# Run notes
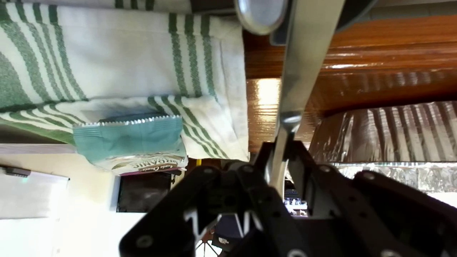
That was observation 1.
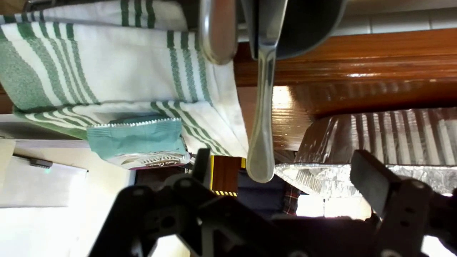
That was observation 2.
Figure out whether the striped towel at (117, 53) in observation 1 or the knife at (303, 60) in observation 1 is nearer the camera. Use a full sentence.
The nearer to the camera, of the knife at (303, 60) in observation 1 and the striped towel at (117, 53) in observation 1, is the knife.
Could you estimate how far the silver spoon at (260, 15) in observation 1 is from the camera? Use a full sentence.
The estimated depth of the silver spoon at (260, 15) in observation 1 from the camera is 9.4 centimeters.
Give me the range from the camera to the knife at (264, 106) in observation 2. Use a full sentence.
The estimated depth of the knife at (264, 106) in observation 2 from the camera is 16.7 centimeters.
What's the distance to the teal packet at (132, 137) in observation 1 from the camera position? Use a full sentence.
The teal packet at (132, 137) in observation 1 has a depth from the camera of 22.6 centimeters.
